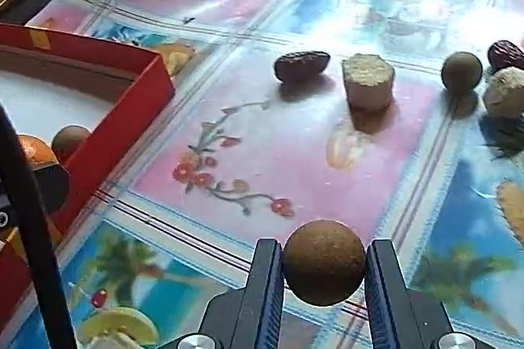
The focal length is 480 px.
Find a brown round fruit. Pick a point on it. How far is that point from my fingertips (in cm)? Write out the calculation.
Where the fingertips would meet: pixel (319, 267), depth ≈ 12.9 cm
Brown round fruit: pixel (321, 254), depth ≈ 11.9 cm
Forward = object depth − fingertip depth = 11.9 − 12.9 = -1.0 cm
Right of the fingertips ≈ 0.0 cm
Down from the fingertips ≈ -0.6 cm
Distance = √(forward² + right² + down²) = √((-1.0)² + 0.0² + (-0.6)²) = 1.2 cm
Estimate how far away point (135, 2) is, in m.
0.371
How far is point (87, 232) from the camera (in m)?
0.220
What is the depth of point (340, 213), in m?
0.210
